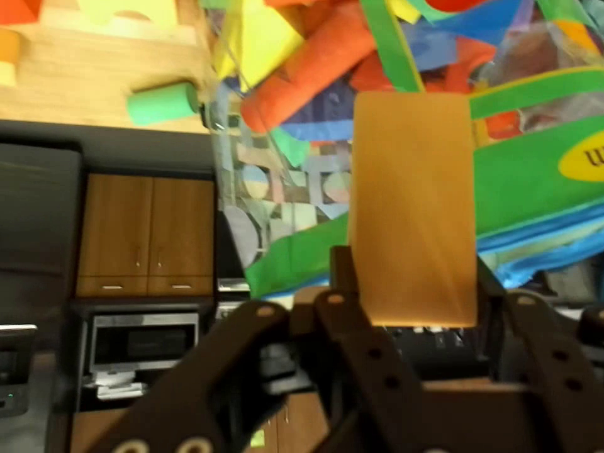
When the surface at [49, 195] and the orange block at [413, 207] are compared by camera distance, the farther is the surface at [49, 195].
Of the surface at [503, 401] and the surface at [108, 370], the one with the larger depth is the surface at [108, 370].
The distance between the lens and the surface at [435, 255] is 14.1 cm.
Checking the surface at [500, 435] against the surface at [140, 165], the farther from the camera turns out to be the surface at [140, 165].
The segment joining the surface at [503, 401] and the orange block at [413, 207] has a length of 6.9 cm.
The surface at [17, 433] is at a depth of 199.6 cm.
